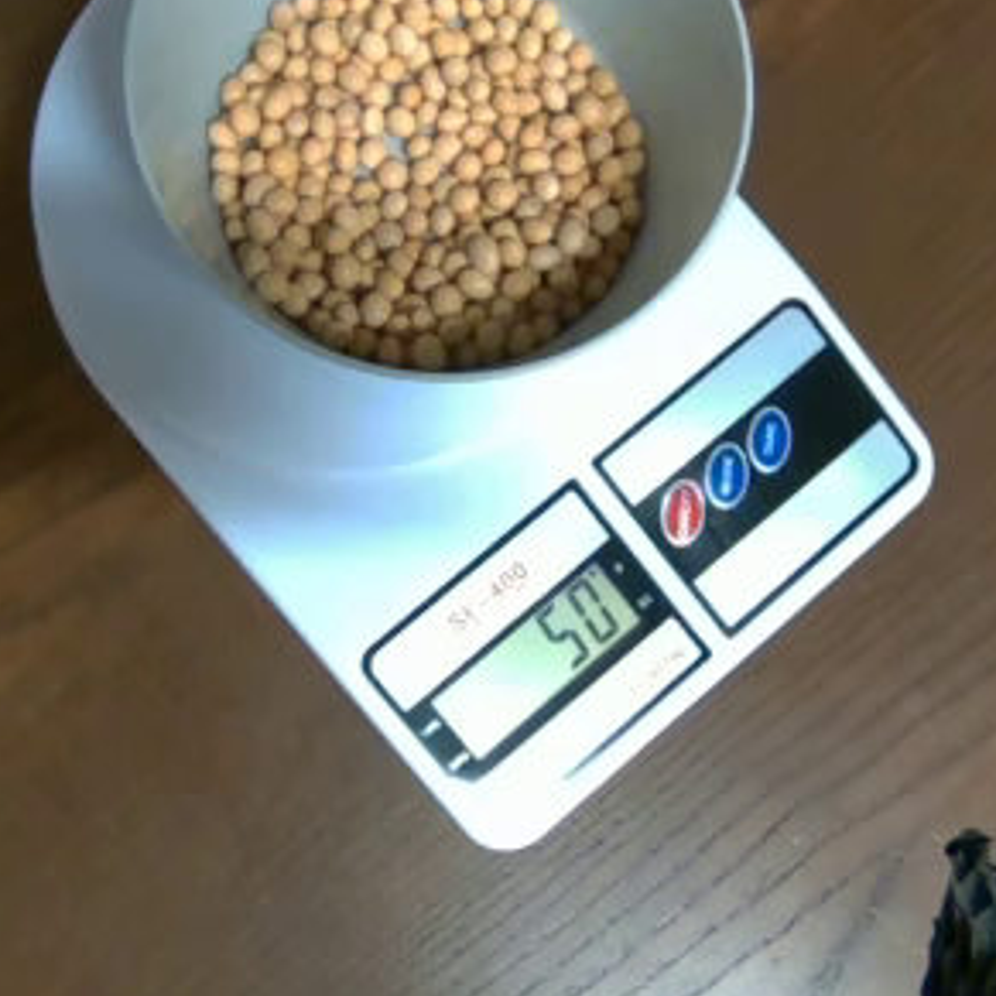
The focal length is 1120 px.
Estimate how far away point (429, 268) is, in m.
0.24
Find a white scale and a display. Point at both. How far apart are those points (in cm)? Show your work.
White scale: at (532, 539), depth ≈ 26.5 cm
Display: at (563, 638), depth ≈ 26.6 cm
Difference across the image ≈ 2.5 cm
Depth difference = 26.6 − 26.5 = 0.1 cm
Total distance = √(difference across the image² + depth difference²) = √(2.5² + 0.1²) = 2.5 cm
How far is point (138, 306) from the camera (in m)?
0.24
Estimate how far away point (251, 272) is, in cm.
23.6
